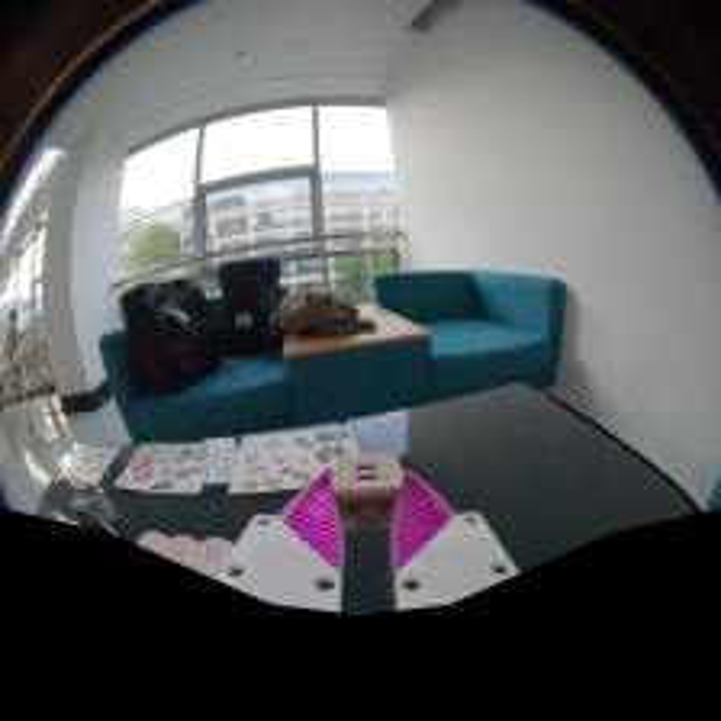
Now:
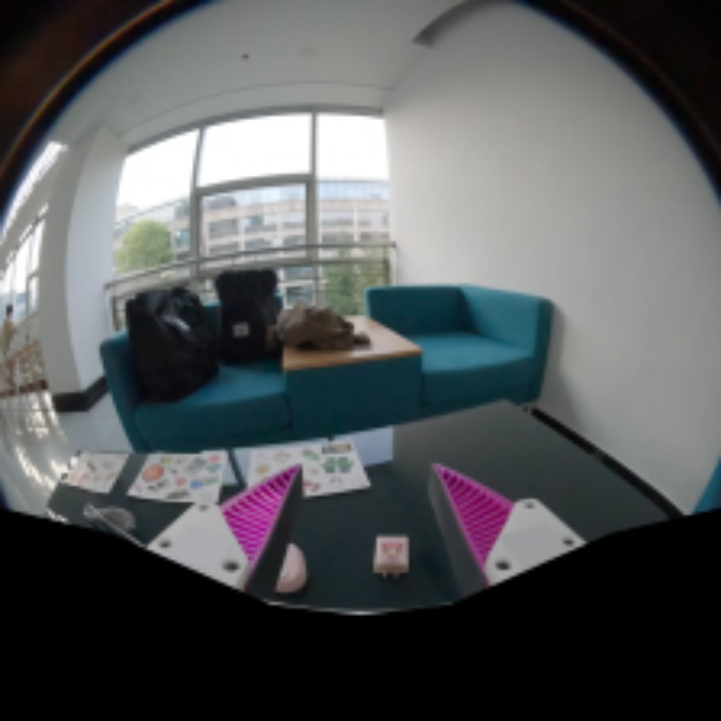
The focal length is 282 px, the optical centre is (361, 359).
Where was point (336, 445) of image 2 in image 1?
[333, 433]
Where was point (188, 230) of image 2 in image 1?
[194, 228]
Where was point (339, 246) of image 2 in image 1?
[347, 236]
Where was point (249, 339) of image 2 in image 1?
[252, 329]
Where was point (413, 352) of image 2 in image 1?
[420, 335]
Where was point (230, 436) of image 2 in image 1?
[232, 426]
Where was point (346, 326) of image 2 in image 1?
[349, 311]
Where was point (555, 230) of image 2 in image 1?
[563, 208]
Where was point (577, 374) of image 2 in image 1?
[593, 358]
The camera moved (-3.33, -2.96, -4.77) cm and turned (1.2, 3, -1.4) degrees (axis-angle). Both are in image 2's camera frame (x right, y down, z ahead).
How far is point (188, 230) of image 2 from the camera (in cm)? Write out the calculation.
Same point in image 1: (194, 228)
Lens distortion: too large to triangulate
Depth ≈ 241.5 cm
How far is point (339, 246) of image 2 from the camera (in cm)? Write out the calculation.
Same point in image 1: (347, 236)
Lens distortion: too large to triangulate
Depth ≈ 280.4 cm
